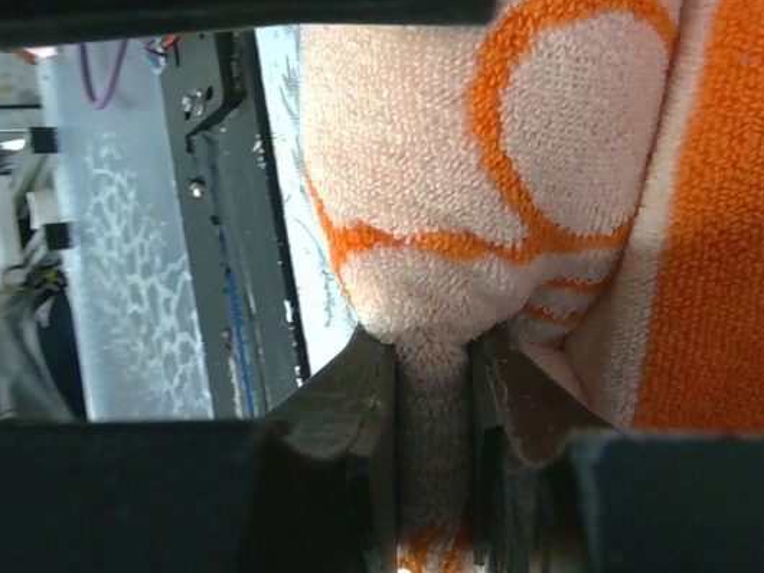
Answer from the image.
fingertips—the orange towel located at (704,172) distance? Use a full sentence.
Answer: The orange towel lies roughly 7.2 centimetres from the fingertips.
